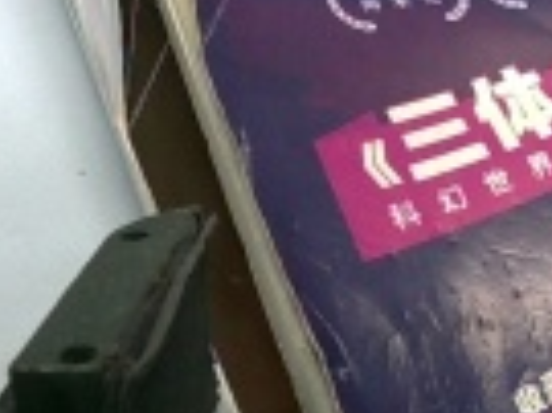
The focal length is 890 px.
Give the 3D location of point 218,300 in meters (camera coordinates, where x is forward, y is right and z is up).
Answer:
(0.143, -0.009, -0.015)

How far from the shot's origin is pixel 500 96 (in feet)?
0.519

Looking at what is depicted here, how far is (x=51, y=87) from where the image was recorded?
0.175 meters

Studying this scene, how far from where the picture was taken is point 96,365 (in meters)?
0.067

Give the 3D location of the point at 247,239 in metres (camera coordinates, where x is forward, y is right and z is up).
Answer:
(0.144, -0.004, -0.005)

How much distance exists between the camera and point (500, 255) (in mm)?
142

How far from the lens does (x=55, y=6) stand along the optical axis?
186 millimetres

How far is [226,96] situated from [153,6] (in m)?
0.027

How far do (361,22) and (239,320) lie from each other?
0.198 feet

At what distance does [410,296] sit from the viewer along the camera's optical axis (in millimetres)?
136

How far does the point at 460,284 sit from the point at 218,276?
0.127 feet

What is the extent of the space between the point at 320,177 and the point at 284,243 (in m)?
0.014

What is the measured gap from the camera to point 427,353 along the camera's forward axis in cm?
13.2

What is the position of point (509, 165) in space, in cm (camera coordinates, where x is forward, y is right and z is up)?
(15.1, 4.1, 0.7)

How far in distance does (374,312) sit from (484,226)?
25mm

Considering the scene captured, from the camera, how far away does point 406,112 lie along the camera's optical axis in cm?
15.4

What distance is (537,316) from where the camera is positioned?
5.37 inches
